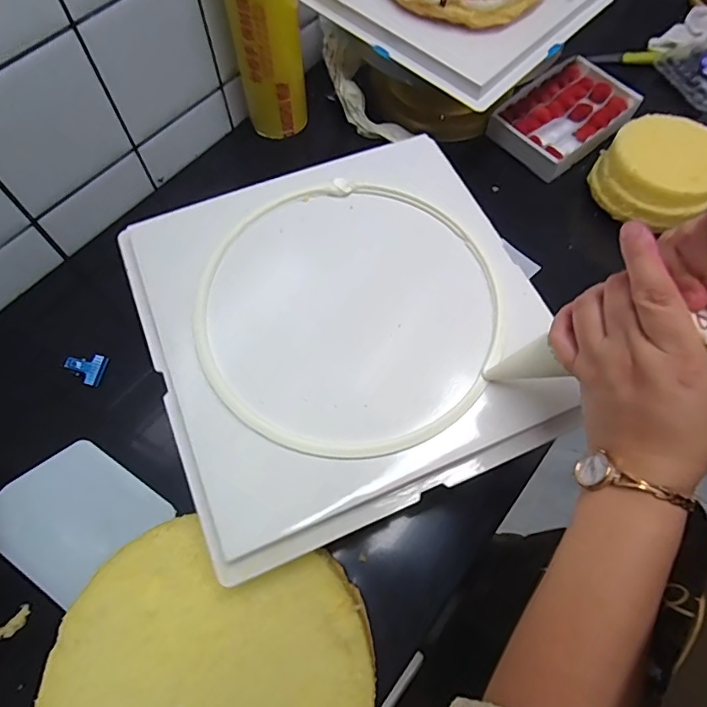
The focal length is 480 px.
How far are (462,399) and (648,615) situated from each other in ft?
0.58

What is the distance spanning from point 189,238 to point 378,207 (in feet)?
0.58

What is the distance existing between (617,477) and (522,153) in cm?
54.3

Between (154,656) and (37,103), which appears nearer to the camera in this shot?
(154,656)

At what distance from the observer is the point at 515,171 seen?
0.68 metres

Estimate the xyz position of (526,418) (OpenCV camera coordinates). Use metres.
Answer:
(0.135, 0.050, 0.376)

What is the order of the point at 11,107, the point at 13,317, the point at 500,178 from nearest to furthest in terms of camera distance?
the point at 11,107, the point at 13,317, the point at 500,178

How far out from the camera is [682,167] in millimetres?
594

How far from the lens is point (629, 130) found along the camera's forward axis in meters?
0.61

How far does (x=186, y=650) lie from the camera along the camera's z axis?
0.37 metres

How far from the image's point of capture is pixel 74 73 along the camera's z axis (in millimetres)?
538

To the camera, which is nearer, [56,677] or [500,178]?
[56,677]

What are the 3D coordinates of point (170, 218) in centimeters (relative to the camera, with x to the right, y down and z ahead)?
(-17.2, -12.6, 45.2)

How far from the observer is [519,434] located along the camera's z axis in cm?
37.6

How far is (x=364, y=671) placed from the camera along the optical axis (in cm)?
36.7

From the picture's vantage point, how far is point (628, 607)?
240 mm

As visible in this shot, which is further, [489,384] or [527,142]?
[527,142]

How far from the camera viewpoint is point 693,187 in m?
0.58

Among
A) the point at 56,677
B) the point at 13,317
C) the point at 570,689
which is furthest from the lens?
the point at 13,317

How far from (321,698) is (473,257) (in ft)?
1.23

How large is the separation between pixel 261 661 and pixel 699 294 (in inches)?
14.95

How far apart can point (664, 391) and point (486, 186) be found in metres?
0.51

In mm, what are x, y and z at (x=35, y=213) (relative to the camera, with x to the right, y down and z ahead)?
(-368, -162, 559)
